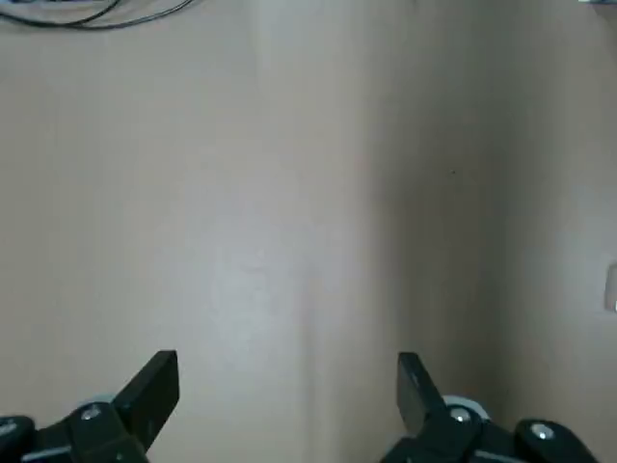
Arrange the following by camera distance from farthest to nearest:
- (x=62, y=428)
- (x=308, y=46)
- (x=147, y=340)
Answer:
(x=147, y=340) → (x=308, y=46) → (x=62, y=428)

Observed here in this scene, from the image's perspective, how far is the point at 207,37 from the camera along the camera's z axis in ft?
2.014

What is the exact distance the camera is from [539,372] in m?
0.645

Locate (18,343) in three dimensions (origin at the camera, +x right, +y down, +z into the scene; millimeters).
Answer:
(-517, 190, 658)

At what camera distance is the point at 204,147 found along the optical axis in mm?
626

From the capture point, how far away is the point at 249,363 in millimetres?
652

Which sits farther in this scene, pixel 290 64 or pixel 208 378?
pixel 208 378

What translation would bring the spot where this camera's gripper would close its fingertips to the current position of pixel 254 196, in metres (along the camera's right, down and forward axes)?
(-0.086, -0.119, 0.475)

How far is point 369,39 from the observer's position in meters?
0.610

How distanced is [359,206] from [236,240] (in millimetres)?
215

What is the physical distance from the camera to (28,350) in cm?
65.8

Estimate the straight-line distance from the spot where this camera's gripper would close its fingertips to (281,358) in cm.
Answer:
52.1

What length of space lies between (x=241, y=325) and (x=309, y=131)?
1.149ft

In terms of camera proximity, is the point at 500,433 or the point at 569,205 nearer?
the point at 500,433

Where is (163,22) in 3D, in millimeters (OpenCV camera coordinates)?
(-243, -354, 613)

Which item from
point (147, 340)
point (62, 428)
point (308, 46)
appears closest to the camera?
point (62, 428)

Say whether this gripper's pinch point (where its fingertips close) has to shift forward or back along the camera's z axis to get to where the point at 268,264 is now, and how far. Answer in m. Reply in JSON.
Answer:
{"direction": "forward", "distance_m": 0.484}

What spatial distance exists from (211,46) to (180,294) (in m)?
0.420

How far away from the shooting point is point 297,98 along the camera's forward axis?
618 mm

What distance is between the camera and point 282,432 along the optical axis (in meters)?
0.659

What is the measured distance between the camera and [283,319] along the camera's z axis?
0.646m

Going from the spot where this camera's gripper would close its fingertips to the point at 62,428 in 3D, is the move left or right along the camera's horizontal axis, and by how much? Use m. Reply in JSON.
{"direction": "left", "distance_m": 0.056}

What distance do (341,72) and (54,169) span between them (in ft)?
1.684

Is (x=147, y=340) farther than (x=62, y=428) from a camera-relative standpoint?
Yes

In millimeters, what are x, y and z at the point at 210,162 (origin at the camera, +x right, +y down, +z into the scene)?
(-167, -125, 628)

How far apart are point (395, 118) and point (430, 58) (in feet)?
0.367

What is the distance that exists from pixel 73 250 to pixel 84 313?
0.112 m
